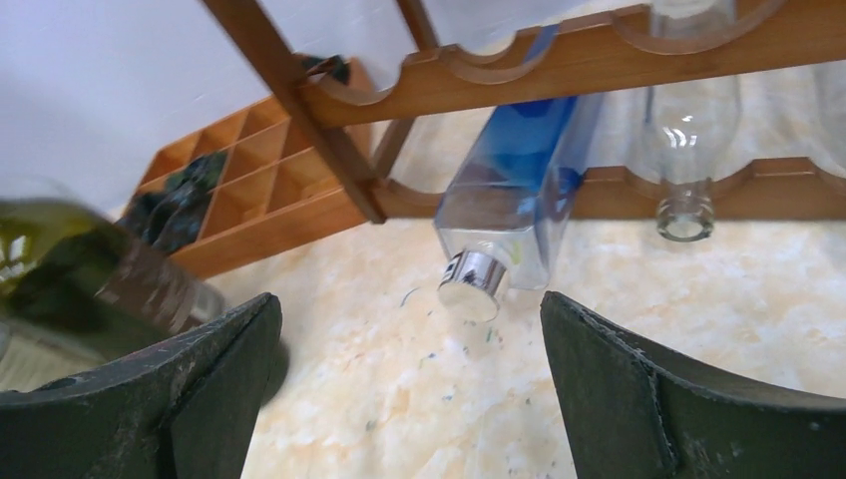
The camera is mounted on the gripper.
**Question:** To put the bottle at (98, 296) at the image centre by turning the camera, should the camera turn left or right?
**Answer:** left

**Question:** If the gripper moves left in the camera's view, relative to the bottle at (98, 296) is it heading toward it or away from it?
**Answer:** toward it

